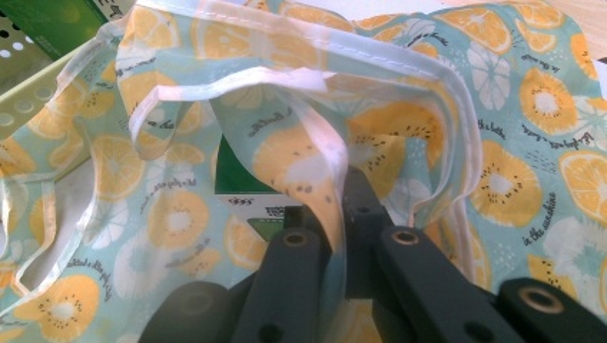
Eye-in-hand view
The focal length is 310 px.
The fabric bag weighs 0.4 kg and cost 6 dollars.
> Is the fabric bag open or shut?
The fabric bag is open.
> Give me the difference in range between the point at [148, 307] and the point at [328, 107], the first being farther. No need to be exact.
83 millimeters.
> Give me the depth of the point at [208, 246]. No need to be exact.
211 millimeters.
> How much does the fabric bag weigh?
The fabric bag weighs 0.4 kg.
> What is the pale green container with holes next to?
It is next to the fruit-patterned fabric.
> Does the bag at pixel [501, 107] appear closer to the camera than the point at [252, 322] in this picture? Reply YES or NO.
NO.
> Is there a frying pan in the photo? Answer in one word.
No
